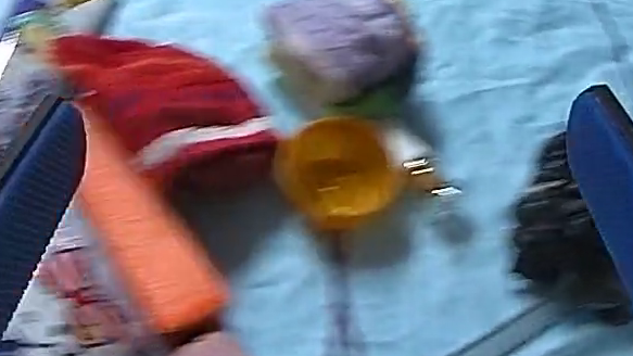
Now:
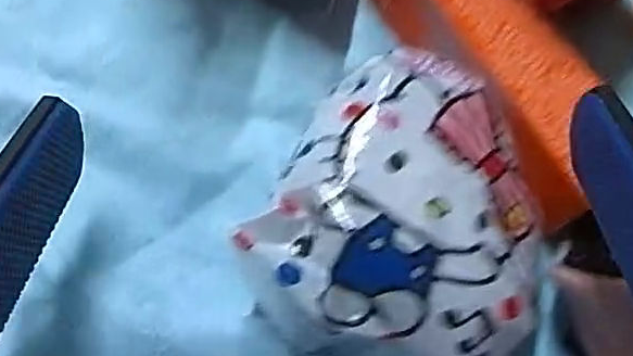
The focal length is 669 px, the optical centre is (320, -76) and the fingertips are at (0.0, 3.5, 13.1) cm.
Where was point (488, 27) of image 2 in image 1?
[108, 204]
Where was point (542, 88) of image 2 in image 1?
[140, 248]
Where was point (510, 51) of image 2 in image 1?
[124, 221]
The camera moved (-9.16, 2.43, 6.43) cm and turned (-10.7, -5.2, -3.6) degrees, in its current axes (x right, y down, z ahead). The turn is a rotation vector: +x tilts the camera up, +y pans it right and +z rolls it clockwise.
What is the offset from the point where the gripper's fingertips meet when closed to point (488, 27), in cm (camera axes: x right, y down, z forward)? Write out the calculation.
In image 1: (108, 204)
Lens distortion: too large to triangulate
Depth ~ 14.7 cm
Right of the camera = (x - centre x) * depth / focal length = (488 - 320) * 14.7 / 669 = 3.7 cm
Down from the camera = (y - centre y) * depth / focal length = (27 - (-76)) * 14.7 / 669 = 2.3 cm
Offset = (right, down, depth) - fingertips = (3.7, 2.3, 14.7) - (0.0, 3.5, 13.1) = (3.7, -1.2, 1.6) cm
Between the fingers? no
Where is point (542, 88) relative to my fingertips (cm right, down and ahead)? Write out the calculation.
In image 1: (140, 248)
Lens distortion: too large to triangulate
Depth ~ 13.8 cm
Right of the camera ~ 4.9 cm
Down from the camera ~ 3.6 cm
Offset = (right, down, depth) - fingertips = (4.9, 3.6, 13.8) - (0.0, 3.5, 13.1) = (4.9, 0.1, 0.7) cm
Between the fingers? maybe
